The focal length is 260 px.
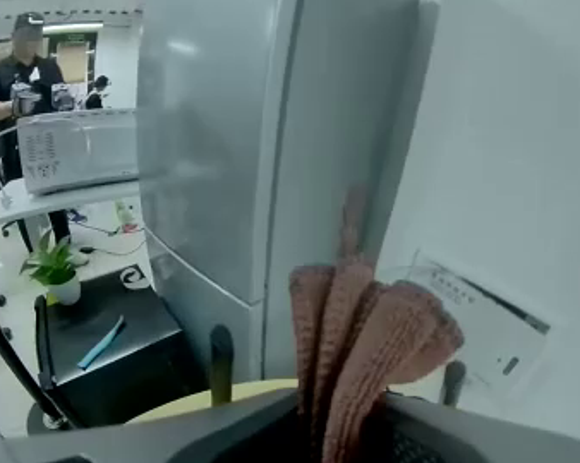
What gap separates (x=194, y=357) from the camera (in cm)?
74.8

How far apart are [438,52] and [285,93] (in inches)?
12.85

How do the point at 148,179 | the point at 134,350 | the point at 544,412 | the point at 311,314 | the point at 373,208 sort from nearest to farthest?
the point at 311,314 → the point at 544,412 → the point at 134,350 → the point at 148,179 → the point at 373,208

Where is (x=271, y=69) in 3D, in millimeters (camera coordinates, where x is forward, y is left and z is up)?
(334, 30, 223)

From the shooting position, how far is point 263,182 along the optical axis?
40.9cm

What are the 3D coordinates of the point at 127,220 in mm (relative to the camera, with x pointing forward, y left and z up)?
(2425, 1607, 135)

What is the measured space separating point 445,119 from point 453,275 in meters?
0.314

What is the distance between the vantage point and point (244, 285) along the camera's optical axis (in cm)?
48.6

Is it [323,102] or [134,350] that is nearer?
[323,102]

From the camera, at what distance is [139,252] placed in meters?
1.950

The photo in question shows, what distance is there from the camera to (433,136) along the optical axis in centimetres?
45.4

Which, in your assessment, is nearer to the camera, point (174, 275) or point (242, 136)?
point (242, 136)

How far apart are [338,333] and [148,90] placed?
2.327 ft

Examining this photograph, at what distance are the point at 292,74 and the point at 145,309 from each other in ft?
2.343

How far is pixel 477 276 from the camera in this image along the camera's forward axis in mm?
416

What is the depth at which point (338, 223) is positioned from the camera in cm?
68.1

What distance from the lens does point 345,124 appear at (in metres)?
0.530

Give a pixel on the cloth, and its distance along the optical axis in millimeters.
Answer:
(361, 336), 82 millimeters
